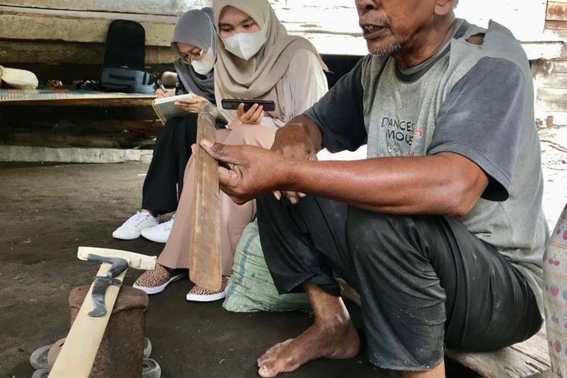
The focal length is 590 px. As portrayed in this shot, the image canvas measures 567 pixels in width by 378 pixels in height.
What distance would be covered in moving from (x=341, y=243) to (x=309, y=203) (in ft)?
0.51

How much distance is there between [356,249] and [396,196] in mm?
199

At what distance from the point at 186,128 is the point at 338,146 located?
1310mm

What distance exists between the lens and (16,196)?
4407 mm

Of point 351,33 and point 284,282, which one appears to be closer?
point 284,282

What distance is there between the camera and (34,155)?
558 cm

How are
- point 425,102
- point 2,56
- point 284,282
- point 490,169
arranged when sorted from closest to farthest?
point 490,169
point 425,102
point 284,282
point 2,56

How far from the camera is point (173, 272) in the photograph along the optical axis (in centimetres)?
266

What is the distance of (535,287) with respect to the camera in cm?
161

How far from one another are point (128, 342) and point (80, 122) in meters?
5.78

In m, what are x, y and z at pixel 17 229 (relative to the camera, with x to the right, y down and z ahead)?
(-1.58, 0.24, 3.56)

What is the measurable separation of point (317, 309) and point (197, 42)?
221 centimetres

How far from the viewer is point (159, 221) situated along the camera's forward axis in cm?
363

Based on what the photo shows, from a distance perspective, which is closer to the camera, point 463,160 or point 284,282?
point 463,160

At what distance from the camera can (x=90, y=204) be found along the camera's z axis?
4.17 metres

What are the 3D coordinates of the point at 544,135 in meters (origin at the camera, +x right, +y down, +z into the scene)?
(3.46, -0.71, 7.77)

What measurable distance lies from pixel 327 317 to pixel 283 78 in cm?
131

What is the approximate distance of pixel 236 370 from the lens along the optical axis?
1944 mm

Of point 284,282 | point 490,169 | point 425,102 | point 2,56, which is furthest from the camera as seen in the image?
point 2,56

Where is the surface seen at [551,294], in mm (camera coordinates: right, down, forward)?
(631, 248, 1396)

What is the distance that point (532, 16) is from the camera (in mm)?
7353

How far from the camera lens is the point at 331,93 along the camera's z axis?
204 centimetres

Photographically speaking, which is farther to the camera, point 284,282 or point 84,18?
point 84,18
